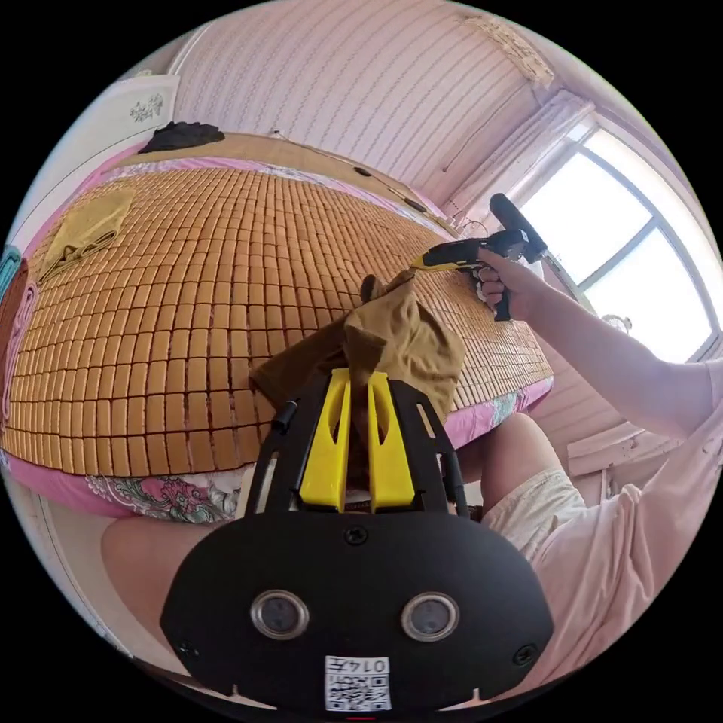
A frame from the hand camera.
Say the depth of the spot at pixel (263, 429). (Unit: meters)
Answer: 0.187 meters.
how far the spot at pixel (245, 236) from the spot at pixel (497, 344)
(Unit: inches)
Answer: 27.1 inches.
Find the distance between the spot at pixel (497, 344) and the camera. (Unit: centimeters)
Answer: 57.0 centimeters.
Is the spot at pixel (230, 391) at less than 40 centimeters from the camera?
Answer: Yes.
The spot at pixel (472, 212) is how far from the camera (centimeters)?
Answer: 147.6 centimeters.
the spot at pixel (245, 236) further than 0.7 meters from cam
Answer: No.
